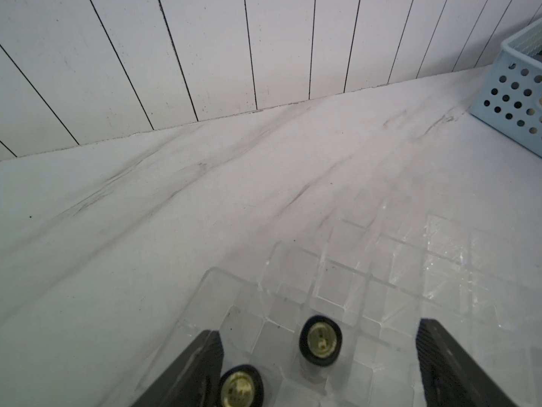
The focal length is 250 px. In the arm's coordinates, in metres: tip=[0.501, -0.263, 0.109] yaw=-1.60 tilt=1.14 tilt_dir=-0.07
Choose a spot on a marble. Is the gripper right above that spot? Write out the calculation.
Marble: pixel (78, 239)
Spot straight below the gripper: (294, 367)
Offset right in the image ~ -0.176 m
Offset up in the image ~ 0.081 m
Image right, in the arm's axes = (cos(yaw), sin(yaw)) = (cos(-1.60), sin(-1.60)) = (-0.029, -1.000)
Image up, in the arm's axes = (-sin(yaw), cos(yaw)) = (1.000, -0.029)
Move = offset right * image right + offset up * image up = -0.176 * (-0.029, -1.000) + 0.081 * (1.000, -0.029) = (0.086, 0.174) m
Target = tip + move = (0.501, -0.263) + (0.086, 0.174) = (0.587, -0.089) m
Distance to move = sqrt(0.086**2 + 0.174**2) = 0.194 m
Lined up (within 0.02 m)? 0.194 >= 0.02, so no
